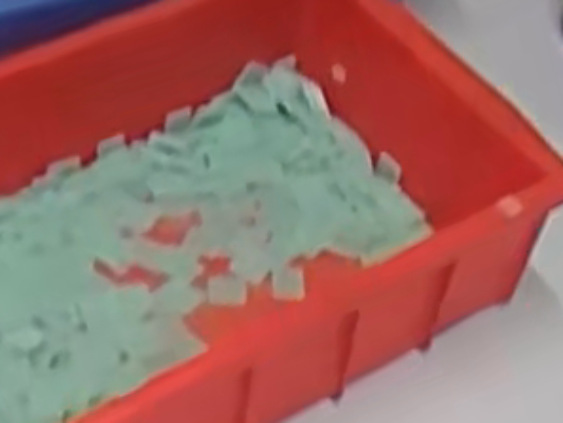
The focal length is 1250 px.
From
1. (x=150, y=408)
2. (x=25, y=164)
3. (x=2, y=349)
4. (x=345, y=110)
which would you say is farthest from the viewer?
(x=345, y=110)

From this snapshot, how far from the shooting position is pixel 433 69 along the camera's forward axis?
0.414 m

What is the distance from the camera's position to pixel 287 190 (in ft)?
1.424

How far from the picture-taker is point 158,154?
435mm

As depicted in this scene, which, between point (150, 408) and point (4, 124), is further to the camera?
point (4, 124)

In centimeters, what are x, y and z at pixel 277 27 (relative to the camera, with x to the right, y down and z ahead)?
(-0.1, -6.4, 43.9)

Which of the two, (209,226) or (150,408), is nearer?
(150,408)

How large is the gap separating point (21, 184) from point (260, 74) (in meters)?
0.097

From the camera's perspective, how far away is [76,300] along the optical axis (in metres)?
0.393

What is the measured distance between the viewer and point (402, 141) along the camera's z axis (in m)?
0.438

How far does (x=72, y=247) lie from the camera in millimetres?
406

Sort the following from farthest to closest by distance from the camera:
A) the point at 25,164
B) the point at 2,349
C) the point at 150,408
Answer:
the point at 25,164 → the point at 2,349 → the point at 150,408

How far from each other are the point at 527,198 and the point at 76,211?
0.485ft

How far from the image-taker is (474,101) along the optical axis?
0.408 metres

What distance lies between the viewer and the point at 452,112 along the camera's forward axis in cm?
41.6

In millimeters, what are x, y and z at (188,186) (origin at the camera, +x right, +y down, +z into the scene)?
(-32, -8, 433)

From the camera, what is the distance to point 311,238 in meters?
0.426

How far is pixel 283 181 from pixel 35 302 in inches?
3.89

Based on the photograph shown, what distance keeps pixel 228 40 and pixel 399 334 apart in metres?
0.118

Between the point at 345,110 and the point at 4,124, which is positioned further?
the point at 345,110

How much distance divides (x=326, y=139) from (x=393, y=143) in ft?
0.078

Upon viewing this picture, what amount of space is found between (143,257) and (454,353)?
107 mm

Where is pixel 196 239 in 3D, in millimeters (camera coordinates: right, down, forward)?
(-29, 10, 420)
